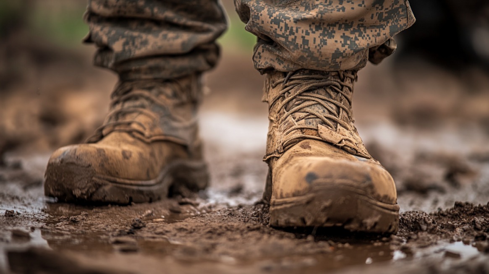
- Along the viewing direction, how far away is the muddy boot at (135, 148)?
- 694 mm
- In this picture, how far from the camera is the spot at pixel (96, 191)?
- 660 mm
- Find the distance between the spot at pixel (139, 81) and the camera.
- 756 mm
- Distance from the spot at pixel (139, 81) to the muddy boot at (135, 148)?
- 93 mm
